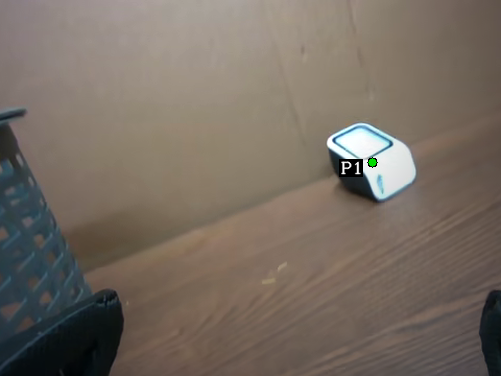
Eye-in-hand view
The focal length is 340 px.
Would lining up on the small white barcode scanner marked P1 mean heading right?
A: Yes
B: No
A
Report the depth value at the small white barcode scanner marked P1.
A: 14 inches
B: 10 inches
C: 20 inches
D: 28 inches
C
